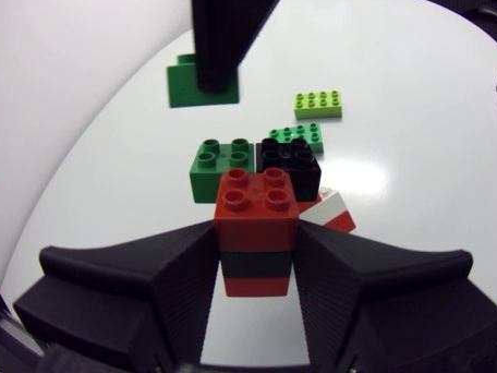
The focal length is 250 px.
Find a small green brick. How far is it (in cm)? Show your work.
Pixel: (317, 105)
Opposite edges: (294, 106), (341, 103)
Apparent size = sqrt((341 - 294)^2 + (106 - 103)^2) = 47 px
True size ≈ 6.1 cm
Depth = focal length * true size / apparent size = 250 * 6.1 / 47 = 32.4 cm
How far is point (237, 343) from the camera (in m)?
0.182
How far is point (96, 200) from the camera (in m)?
0.362
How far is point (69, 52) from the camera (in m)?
0.464
